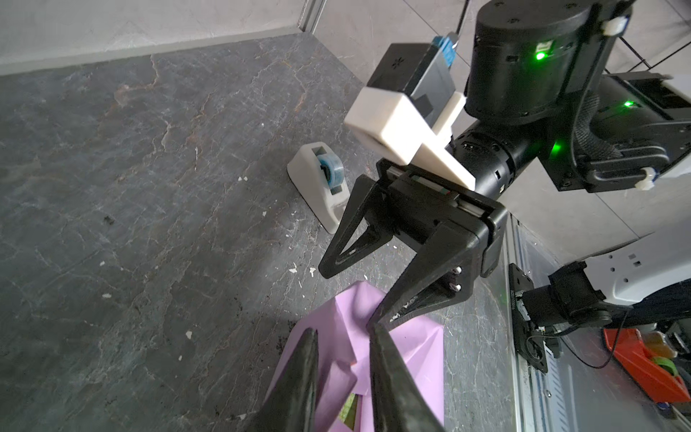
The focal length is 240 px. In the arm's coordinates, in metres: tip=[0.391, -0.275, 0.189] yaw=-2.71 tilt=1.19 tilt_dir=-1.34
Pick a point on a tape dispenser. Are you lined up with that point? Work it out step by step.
Tape dispenser: pixel (321, 187)
Spot straight below the gripper: (252, 383)
Offset right in the picture ≈ 0.037 m
Offset up in the picture ≈ 0.201 m
Picture right, in the arm's axes = (cos(yaw), sin(yaw)) = (cos(-2.71), sin(-2.71)) = (-0.908, -0.418)
Picture up, in the arm's axes = (-sin(yaw), cos(yaw)) = (0.418, -0.908)
Move = offset right * picture right + offset up * picture up = 0.037 * (-0.908, -0.418) + 0.201 * (0.418, -0.908) = (0.050, -0.198) m
Target = tip + move = (0.391, -0.275) + (0.050, -0.198) = (0.441, -0.473) m
Length of the move = sqrt(0.050^2 + (-0.198)^2) = 0.204 m
Lined up (within 0.02 m)? 0.204 >= 0.02, so no
